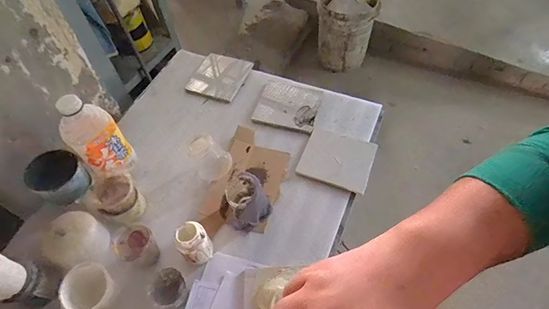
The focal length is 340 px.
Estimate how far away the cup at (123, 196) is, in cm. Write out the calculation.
Opposite edges: (94, 202), (146, 202)
Physical span ≈ 10.5 cm
Span in pixels = 146 − 94 = 52 px
Depth = focal length × physical span ÷ span in pixels = 340 × 10.5 ÷ 52 = 68.7 cm
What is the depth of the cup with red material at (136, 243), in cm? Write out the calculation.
Opposite edges: (111, 246), (158, 246)
Physical span ≈ 8.6 cm
Span in pixels = 158 − 111 = 47 px
Depth = focal length × physical span ÷ span in pixels = 340 × 8.6 ÷ 47 = 62.2 cm
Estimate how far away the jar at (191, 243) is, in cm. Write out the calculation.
Opposite edges: (182, 223), (205, 263)
Physical span ≈ 8.3 cm
Span in pixels = √((205 − 182)² + (263 − 223)²) = 46 px
Depth = focal length × physical span ÷ span in pixels = 340 × 8.3 ÷ 46 = 61.3 cm
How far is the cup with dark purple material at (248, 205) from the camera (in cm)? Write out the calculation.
Opposite edges: (246, 171), (246, 232)
Physical span ≈ 12.1 cm
Span in pixels = 232 − 171 = 61 px
Depth = focal length × physical span ÷ span in pixels = 340 × 12.1 ÷ 61 = 67.4 cm
